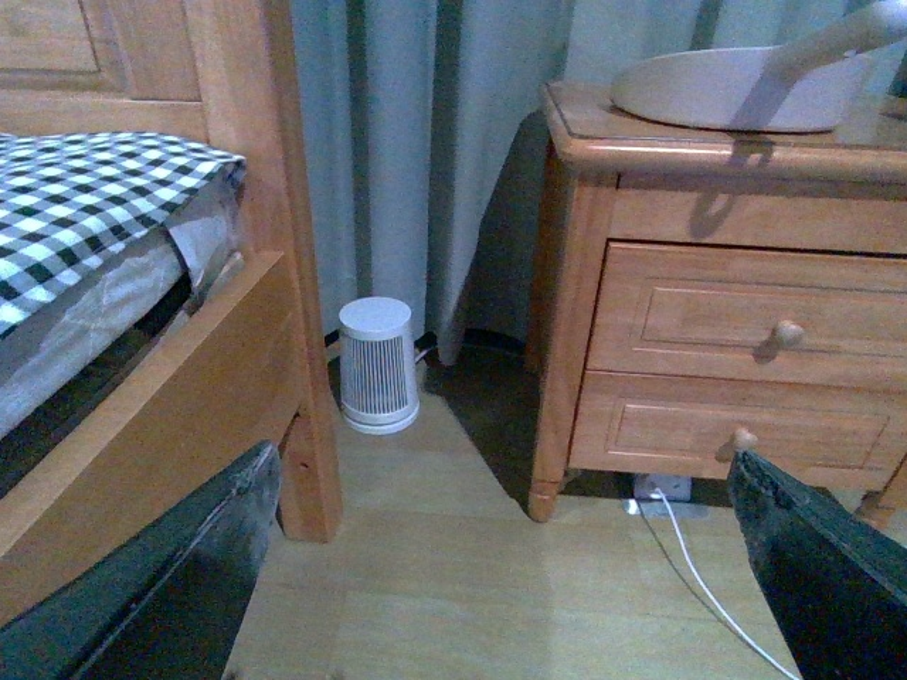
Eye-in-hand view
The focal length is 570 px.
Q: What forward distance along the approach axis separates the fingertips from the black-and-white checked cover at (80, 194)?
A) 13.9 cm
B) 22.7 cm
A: B) 22.7 cm
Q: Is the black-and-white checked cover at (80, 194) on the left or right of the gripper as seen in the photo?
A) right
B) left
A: B) left
